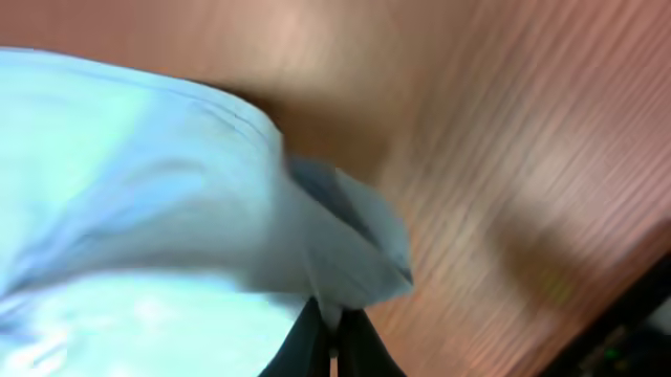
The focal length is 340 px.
Guess how far the point at (176, 234) is from the lens. (Unit: millimeters)
238 millimeters

What is the depth value of the point at (173, 266)? (Unit: millimeters)
238 millimeters

how far past the point at (609, 181) is the point at (472, 331), depth-wise
(Unit: millimeters)
52 millimeters

From the camera, how far is the point at (445, 223)? (Unit: millimeters)
241 millimeters

Quick check: how far is the point at (602, 104) from the point at (609, 181)? (Unit: millimeters)
52 millimeters

Work out how far the point at (101, 44) is from the camera's viewpoint. (Unit: millimeters)
219 millimeters

What's the 3D distance the point at (445, 223) to the point at (472, 331)? (Unit: millimeters)
101 millimeters

Compute the depth of the point at (602, 104) in camera coordinates. (Unit: millimeters)
204 millimeters

